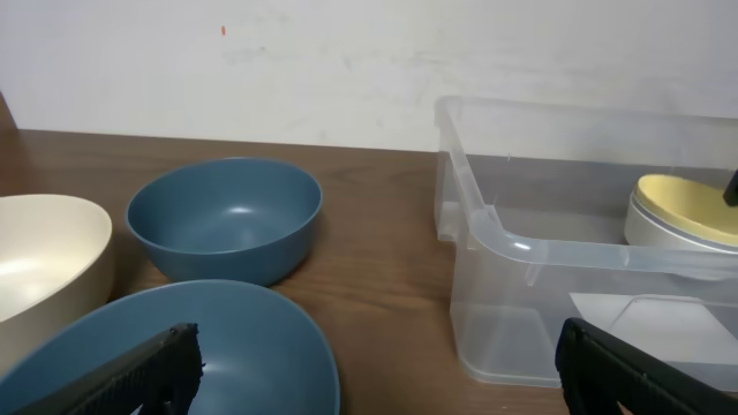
* **pixel (x=546, y=46) distance from lens:** 52 centimetres
* **pixel (x=38, y=129) distance from lens:** 59 centimetres
* **pixel (x=532, y=342) distance from lens:** 24 centimetres
* **pixel (x=537, y=148) distance from lens:** 43 centimetres
* **pixel (x=363, y=326) distance from lens:** 30 centimetres
* **pixel (x=218, y=342) distance from lens:** 26 centimetres
* **camera range to pixel (x=507, y=355):** 25 centimetres
